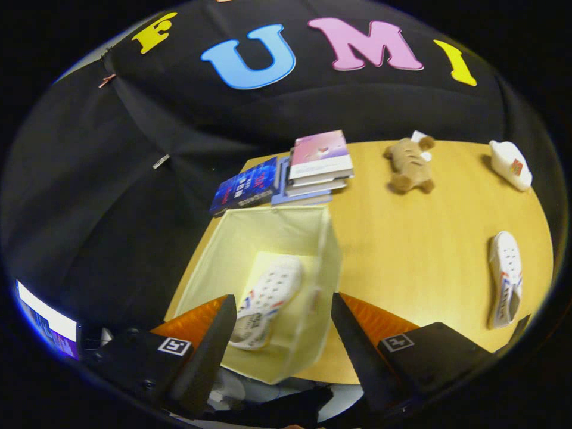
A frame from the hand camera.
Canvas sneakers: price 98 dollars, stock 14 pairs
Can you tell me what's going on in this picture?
A gripper is held over a wooden table with a shoe in a pale box, another shoe, some books and a soft toy, in front of a black cloth with colorful letters.
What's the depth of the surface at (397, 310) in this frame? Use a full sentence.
The surface at (397, 310) has a depth from the camera of 27.3 centimetres.
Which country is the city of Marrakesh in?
Marrakesh is in Morocco.
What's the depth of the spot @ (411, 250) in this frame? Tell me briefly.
The depth of the spot @ (411, 250) is 34.3 centimetres.
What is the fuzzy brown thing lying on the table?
It looks like a small stuffed animal.
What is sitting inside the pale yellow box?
A white shoe
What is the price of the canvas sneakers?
98 dollars
